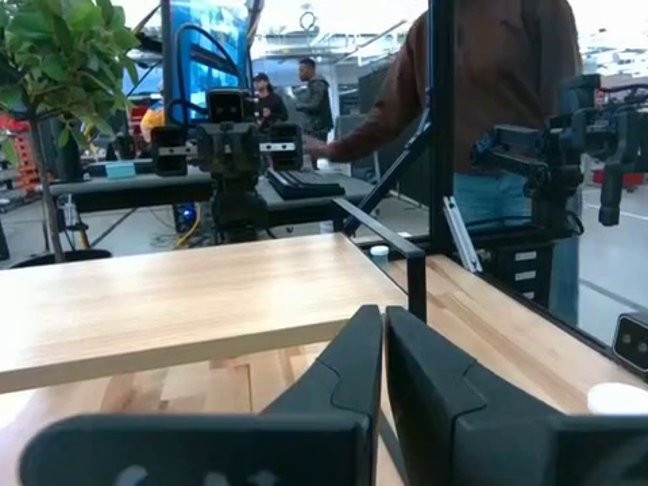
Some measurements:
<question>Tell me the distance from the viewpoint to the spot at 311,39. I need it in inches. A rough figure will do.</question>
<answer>Measured from the camera, the spot at 311,39 is 127 in away.</answer>
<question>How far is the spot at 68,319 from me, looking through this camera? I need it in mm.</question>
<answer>Looking through the camera, the spot at 68,319 is about 289 mm away.</answer>
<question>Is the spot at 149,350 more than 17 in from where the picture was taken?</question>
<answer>No</answer>
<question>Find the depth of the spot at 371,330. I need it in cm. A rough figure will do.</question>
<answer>The estimated depth of the spot at 371,330 from the camera is 9 cm.</answer>
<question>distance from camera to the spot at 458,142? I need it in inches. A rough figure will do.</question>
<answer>The camera sees the spot at 458,142 at a depth of 32 in.</answer>
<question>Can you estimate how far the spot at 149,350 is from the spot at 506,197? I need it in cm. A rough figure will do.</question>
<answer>A straight line from the spot at 506,197 to the spot at 149,350 would be 78 cm long.</answer>
